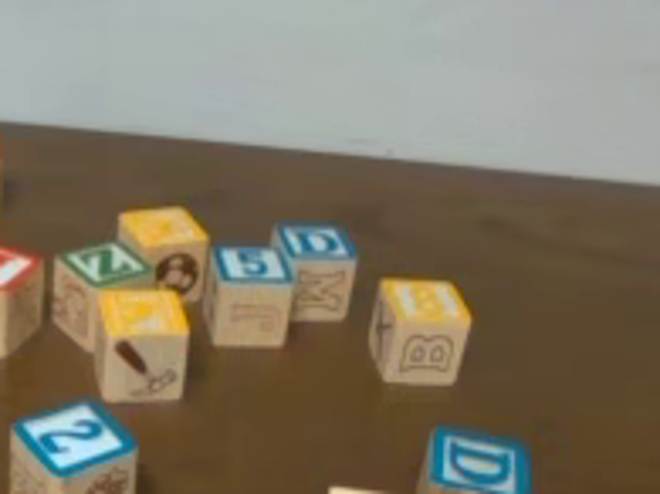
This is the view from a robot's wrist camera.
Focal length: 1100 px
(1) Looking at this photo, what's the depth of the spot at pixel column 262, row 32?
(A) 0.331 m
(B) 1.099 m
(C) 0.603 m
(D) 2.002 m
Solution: (C) 0.603 m
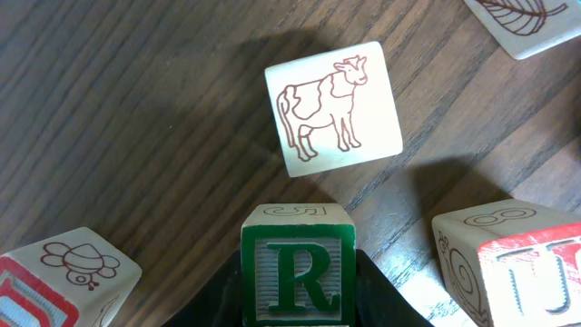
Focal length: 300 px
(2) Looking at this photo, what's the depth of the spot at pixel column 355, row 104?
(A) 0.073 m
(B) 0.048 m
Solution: (A) 0.073 m
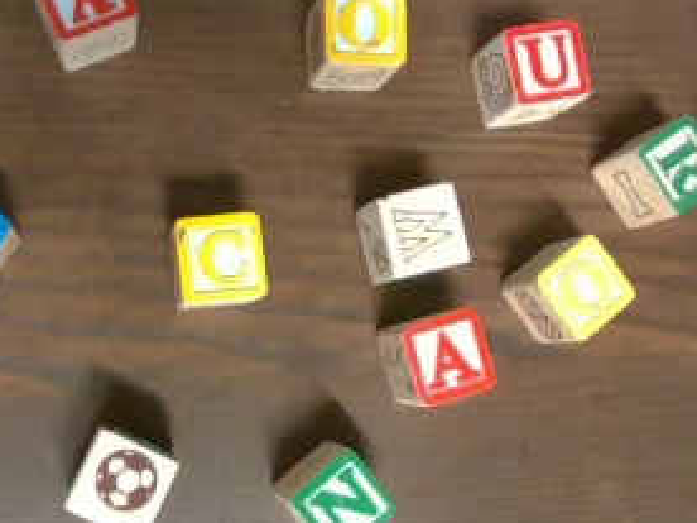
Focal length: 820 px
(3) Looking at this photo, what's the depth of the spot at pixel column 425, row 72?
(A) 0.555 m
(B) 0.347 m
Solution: (B) 0.347 m
